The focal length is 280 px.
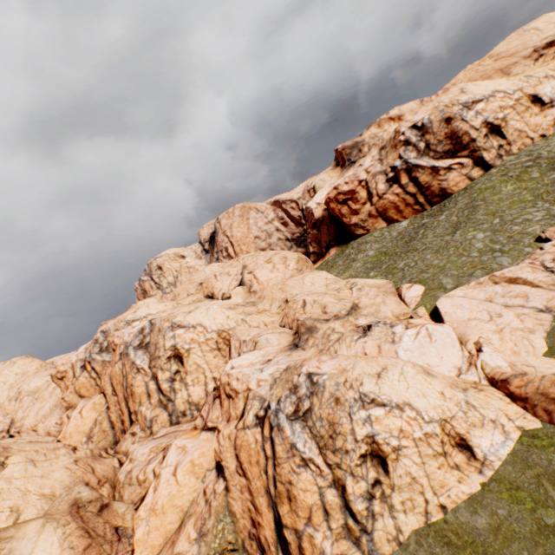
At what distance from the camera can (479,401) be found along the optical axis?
49.9 feet

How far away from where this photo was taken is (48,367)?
55719mm

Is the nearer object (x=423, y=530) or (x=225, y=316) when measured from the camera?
(x=423, y=530)

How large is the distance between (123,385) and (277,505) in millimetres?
29174

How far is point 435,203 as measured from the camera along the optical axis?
4412 centimetres

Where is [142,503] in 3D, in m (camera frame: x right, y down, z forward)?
(-9.98, 16.73, 20.55)

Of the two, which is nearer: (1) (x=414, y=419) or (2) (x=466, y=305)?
(1) (x=414, y=419)

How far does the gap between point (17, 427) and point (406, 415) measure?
6154 centimetres

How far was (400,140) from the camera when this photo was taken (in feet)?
152

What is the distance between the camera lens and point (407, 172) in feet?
146

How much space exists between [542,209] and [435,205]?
16.6 metres

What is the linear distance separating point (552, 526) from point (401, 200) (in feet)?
143

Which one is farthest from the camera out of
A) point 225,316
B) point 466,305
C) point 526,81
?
point 526,81

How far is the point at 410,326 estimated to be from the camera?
67.6 ft

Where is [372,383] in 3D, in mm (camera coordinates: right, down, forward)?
(5197, 5814, 15188)

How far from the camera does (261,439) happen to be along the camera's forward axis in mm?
16594

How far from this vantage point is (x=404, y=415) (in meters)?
14.1

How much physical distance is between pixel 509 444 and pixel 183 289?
189 feet

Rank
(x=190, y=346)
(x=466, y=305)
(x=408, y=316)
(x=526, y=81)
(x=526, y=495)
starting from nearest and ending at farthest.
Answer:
(x=526, y=495), (x=466, y=305), (x=408, y=316), (x=190, y=346), (x=526, y=81)

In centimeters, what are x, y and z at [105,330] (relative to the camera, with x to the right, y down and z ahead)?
(-2960, 917, 4772)

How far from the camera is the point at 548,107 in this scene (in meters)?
42.2

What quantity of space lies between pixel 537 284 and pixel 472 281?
4.22 meters

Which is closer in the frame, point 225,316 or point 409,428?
point 409,428
